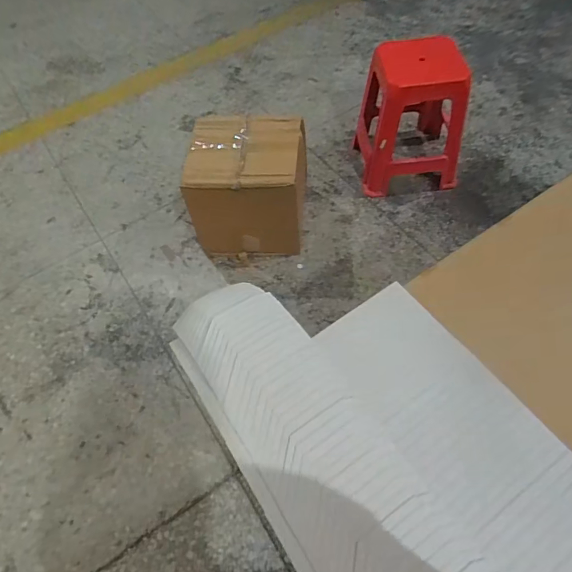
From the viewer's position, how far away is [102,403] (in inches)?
53.81

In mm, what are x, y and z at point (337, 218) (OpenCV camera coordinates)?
(202, -264, 1697)

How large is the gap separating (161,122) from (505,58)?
1686 millimetres

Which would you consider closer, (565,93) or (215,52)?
(565,93)

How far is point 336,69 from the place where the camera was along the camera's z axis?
2169 millimetres

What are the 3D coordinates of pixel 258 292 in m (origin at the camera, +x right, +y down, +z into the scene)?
(-0.048, 0.011, 0.755)

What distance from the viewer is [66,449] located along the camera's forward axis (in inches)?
51.00

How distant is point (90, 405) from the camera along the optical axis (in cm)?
136.5

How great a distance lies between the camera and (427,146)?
1860 millimetres

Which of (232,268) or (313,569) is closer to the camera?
(313,569)

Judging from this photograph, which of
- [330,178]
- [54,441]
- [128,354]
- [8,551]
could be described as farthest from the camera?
[330,178]

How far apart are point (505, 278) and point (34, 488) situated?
1.349 metres

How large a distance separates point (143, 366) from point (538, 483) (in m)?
1.181

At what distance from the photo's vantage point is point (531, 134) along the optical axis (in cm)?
184.0

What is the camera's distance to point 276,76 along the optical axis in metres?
2.166

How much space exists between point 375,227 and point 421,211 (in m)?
0.200

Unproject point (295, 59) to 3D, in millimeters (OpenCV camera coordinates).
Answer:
(48, -1153, 2211)

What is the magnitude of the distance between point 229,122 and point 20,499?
4.351 feet

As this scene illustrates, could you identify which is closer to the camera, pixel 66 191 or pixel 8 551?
pixel 8 551

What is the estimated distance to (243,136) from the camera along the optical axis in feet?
4.796

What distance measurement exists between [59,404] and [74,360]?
14.6 centimetres

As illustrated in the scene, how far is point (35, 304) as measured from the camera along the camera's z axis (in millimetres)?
1575

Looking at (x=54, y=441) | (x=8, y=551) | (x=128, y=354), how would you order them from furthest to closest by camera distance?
(x=128, y=354), (x=54, y=441), (x=8, y=551)
